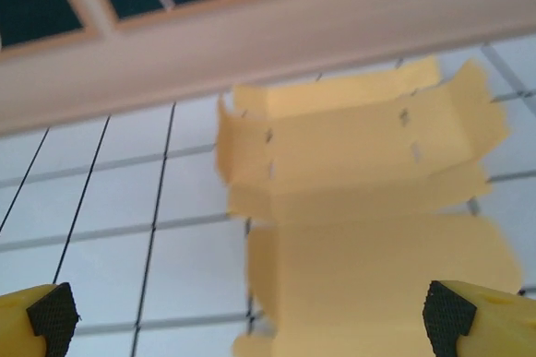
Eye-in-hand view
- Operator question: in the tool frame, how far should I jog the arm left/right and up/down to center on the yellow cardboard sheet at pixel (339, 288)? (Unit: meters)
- Shift 0.076 meters to the right and 0.141 meters down.
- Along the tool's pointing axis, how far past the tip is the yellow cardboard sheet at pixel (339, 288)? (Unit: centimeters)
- It's 14.7 centimeters.
